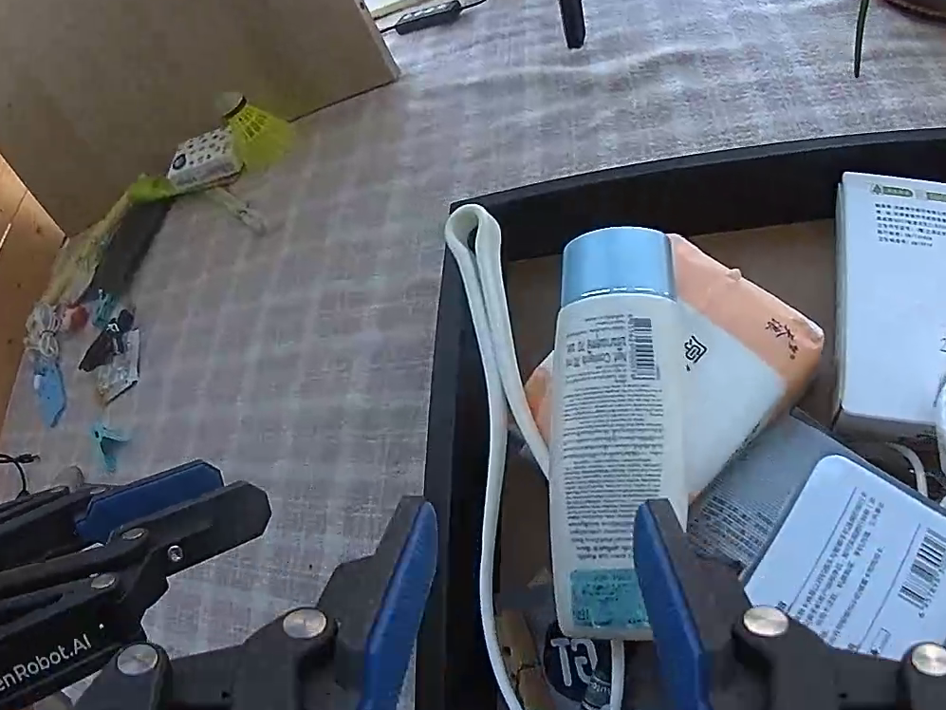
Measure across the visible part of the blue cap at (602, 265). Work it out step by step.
Actual size ≈ 3.9 cm
Edges: (561, 268), (672, 261)
Size in pixels = sqrt((672 - 561)^2 + (268 - 261)^2) = 111 px
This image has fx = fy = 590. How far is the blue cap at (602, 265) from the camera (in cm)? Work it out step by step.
Depth = focal length * actual size / size in pixels = 590 * 3.9 / 111 = 20.7 cm
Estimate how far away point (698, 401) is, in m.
0.192
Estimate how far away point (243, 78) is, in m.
0.412
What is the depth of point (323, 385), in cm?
31.1
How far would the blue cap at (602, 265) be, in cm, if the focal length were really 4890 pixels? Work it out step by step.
Depth = focal length * actual size / size in pixels = 4890 * 3.9 / 111 = 171.8 cm
